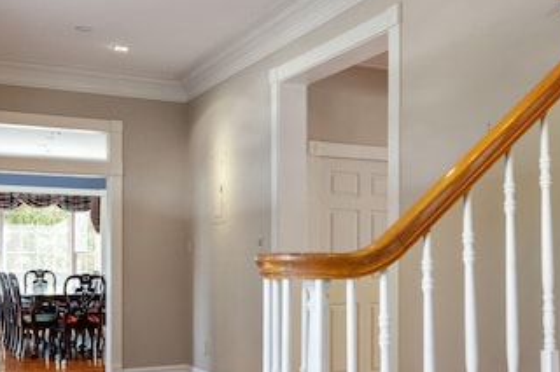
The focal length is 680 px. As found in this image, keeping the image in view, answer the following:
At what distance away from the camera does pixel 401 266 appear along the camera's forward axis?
3566 mm

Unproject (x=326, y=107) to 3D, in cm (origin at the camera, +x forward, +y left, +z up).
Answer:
(549, -37, 62)

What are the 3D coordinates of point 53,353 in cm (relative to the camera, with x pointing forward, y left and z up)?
(806, 270, -201)

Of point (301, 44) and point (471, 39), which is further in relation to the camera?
point (301, 44)

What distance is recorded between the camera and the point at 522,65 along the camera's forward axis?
117 inches

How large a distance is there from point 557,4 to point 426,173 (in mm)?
1019

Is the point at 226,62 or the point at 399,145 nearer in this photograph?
the point at 399,145

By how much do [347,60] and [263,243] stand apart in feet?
4.98

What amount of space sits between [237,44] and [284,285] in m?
4.00

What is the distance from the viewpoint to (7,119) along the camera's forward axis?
20.1 feet

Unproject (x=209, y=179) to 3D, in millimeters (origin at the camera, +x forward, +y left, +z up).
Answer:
(6222, 637, 54)

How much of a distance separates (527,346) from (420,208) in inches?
54.6

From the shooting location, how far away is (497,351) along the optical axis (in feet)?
9.64

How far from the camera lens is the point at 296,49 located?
486 cm

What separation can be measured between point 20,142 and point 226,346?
5337mm

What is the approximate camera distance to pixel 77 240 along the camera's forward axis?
12.9 metres

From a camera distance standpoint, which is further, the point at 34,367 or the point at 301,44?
the point at 34,367

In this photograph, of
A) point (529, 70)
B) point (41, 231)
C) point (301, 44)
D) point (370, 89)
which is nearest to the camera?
point (529, 70)

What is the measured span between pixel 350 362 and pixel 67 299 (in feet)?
21.9

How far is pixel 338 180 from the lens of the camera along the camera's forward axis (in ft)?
18.0

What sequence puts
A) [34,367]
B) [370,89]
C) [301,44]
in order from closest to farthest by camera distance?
[301,44]
[370,89]
[34,367]

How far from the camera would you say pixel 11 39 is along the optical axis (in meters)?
5.51

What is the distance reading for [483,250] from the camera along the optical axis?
3.06 meters
